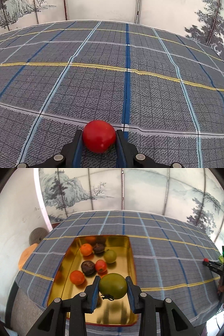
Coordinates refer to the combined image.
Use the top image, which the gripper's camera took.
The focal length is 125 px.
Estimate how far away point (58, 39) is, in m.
0.304
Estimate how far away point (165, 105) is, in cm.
15.3
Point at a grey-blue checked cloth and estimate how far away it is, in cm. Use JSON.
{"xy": [120, 86], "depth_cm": 17.6}
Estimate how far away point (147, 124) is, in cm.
13.6
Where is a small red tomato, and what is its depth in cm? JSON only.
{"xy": [99, 136], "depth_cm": 10.4}
